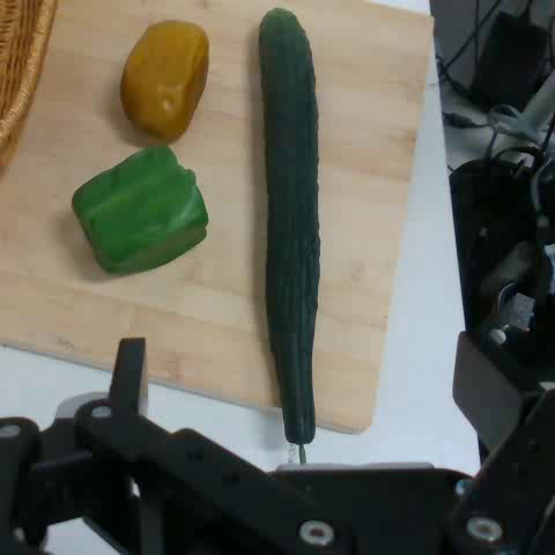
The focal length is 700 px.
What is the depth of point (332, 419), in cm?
43.1
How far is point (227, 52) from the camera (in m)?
0.546
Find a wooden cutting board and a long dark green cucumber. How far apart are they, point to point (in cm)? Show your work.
Wooden cutting board: pixel (8, 274), depth ≈ 46.2 cm
Long dark green cucumber: pixel (286, 60), depth ≈ 50.3 cm
Gap in the image plane ≈ 24.3 cm
Depth gap = 50.3 − 46.2 = 4.1 cm
Total distance = √(gap in the image plane² + depth gap²) = √(24.3² + 4.1²) = 24.6 cm
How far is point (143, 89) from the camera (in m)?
0.486
